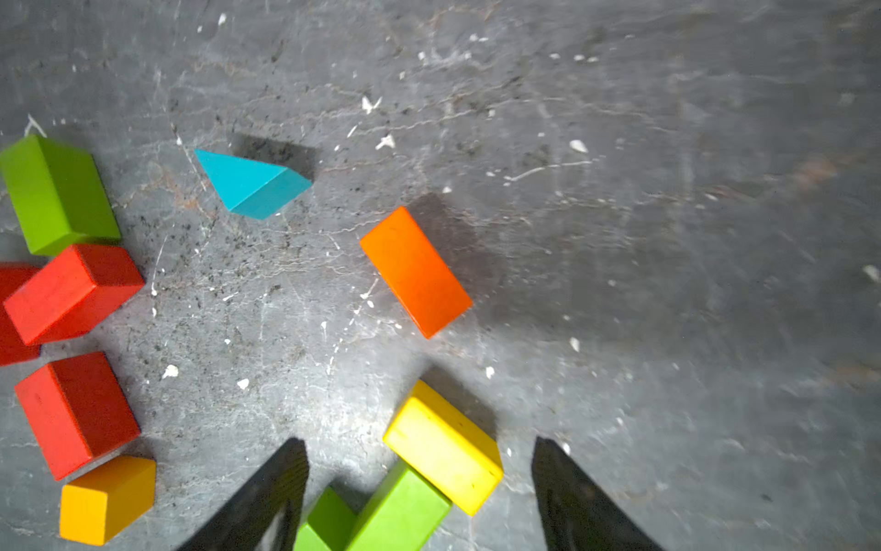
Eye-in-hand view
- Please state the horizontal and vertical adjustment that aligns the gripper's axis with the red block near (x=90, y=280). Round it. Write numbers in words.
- eight inches left, zero inches up
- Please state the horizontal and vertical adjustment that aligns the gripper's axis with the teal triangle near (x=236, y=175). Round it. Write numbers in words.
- four inches left, two inches up
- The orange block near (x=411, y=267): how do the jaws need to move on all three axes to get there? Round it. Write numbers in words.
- zero inches left, one inch up, three inches forward
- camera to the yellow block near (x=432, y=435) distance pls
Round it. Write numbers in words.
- six inches
